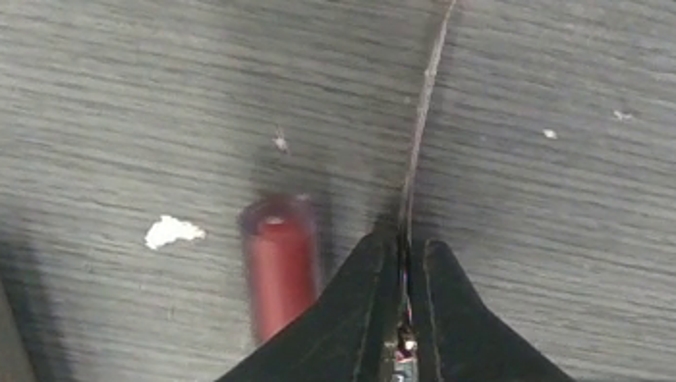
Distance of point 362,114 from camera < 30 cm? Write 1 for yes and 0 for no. 1
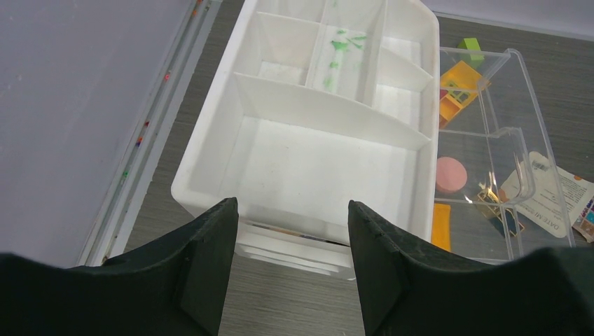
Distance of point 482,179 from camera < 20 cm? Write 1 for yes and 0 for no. 0
